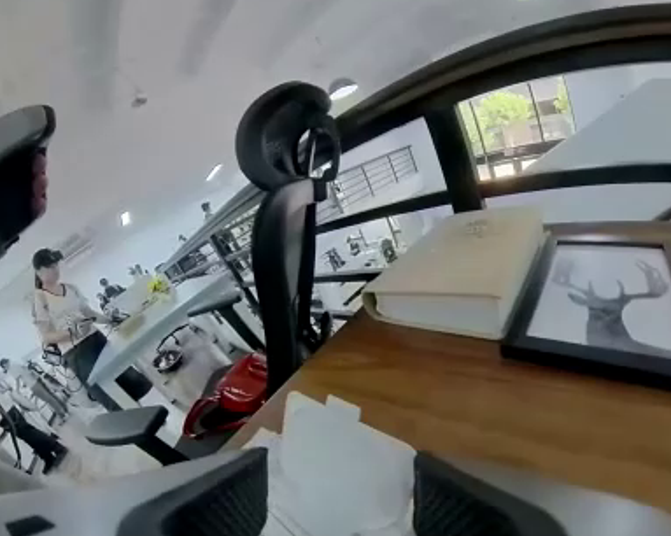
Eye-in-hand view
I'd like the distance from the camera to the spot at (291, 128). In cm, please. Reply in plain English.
The depth of the spot at (291, 128) is 40.8 cm.
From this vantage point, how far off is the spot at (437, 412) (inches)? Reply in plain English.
From the viewpoint of this photo, the spot at (437, 412) is 6.4 in away.
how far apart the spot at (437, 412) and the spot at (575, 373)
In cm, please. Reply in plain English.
The spot at (575, 373) lies at a distance from the spot at (437, 412) of about 10.5 cm.
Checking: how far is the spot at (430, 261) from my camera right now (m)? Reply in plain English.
The range from the camera to the spot at (430, 261) is 0.282 m.
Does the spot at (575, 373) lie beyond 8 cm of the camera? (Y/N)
Y.
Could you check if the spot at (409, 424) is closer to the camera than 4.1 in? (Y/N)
N.
